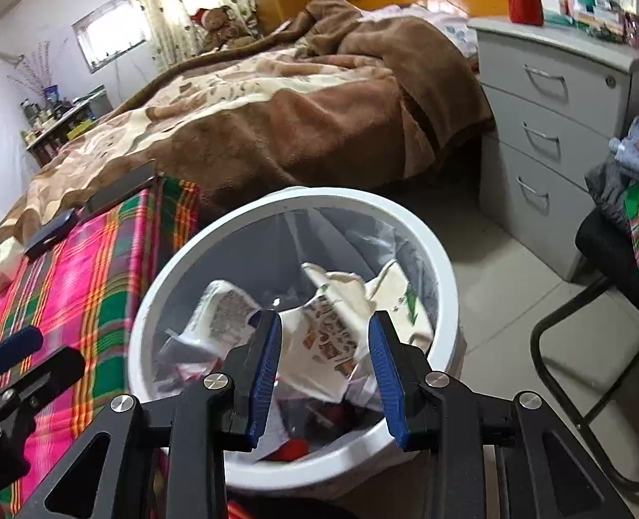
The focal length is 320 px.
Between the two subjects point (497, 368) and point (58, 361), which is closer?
point (58, 361)

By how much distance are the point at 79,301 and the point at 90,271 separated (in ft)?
0.16

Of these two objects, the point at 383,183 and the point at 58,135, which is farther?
the point at 58,135

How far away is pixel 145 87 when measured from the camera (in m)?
1.28

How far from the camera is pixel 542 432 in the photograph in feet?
0.17

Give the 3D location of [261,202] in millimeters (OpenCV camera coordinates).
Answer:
(-55, -53, 290)

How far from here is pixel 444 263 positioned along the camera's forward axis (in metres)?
0.19

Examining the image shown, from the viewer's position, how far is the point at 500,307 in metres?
0.68

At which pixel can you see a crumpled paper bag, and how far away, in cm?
(329, 329), 24.7 cm

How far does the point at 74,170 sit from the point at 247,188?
850mm

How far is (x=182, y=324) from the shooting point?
0.26 metres

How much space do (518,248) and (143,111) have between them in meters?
1.40

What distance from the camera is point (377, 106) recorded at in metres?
0.62

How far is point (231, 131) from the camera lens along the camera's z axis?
62.1cm

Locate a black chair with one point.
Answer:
[638, 313]

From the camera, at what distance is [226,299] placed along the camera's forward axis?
0.774ft

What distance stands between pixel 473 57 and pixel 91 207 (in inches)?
34.93

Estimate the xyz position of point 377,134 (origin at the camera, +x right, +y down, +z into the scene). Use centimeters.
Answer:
(12.4, -26.6, 63.7)

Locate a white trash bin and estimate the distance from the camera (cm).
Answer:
(431,241), 20.3 cm

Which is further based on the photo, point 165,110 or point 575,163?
point 165,110
